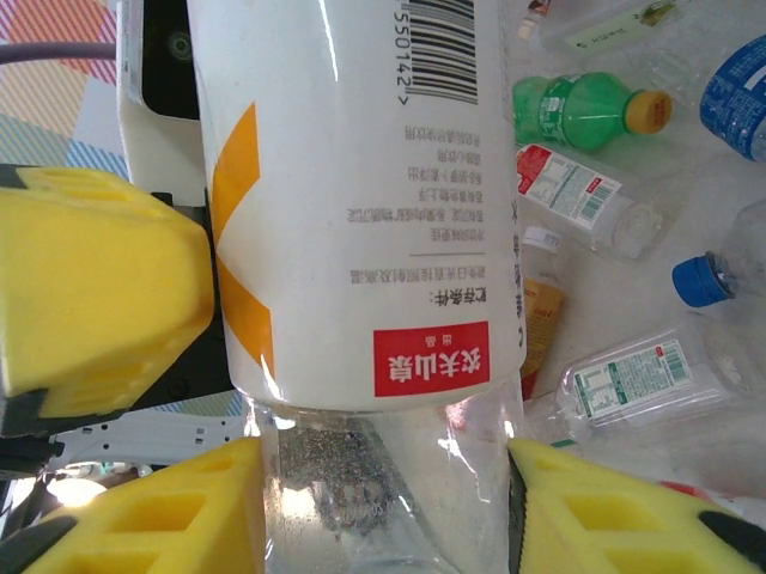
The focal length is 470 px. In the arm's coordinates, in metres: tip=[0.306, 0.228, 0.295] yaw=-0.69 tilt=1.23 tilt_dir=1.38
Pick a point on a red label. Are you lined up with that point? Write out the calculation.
Red label: pixel (432, 359)
Going straight down, the gripper lands at: (384, 465)
Offset right in the picture ≈ 0.028 m
Offset up in the picture ≈ 0.010 m
Picture right, in the arm's axes = (cos(yaw), sin(yaw)) = (cos(-0.69), sin(-0.69)) = (0.771, -0.637)
Picture up, in the arm's axes = (-sin(yaw), cos(yaw)) = (0.637, 0.771)
Move = offset right * picture right + offset up * picture up = 0.028 * (0.771, -0.637) + 0.010 * (0.637, 0.771) = (0.028, -0.010) m
Goal = tip + move = (0.306, 0.228) + (0.028, -0.010) = (0.334, 0.218) m
Length of the move = sqrt(0.028^2 + (-0.010)^2) = 0.030 m
Lined up (within 0.02 m)? 0.030 >= 0.02, so no
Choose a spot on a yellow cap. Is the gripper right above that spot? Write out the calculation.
Yellow cap: pixel (648, 113)
Going straight down, the gripper lands at: (384, 465)
Offset right in the picture ≈ 0.007 m
Offset up in the picture ≈ 0.262 m
Picture right, in the arm's axes = (cos(yaw), sin(yaw)) = (cos(-0.69), sin(-0.69)) = (0.771, -0.637)
Picture up, in the arm's axes = (-sin(yaw), cos(yaw)) = (0.637, 0.771)
Move = offset right * picture right + offset up * picture up = 0.007 * (0.771, -0.637) + 0.262 * (0.637, 0.771) = (0.172, 0.198) m
Goal = tip + move = (0.306, 0.228) + (0.172, 0.198) = (0.478, 0.426) m
Length of the move = sqrt(0.172^2 + 0.198^2) = 0.262 m
Lined up (within 0.02 m)? 0.262 >= 0.02, so no
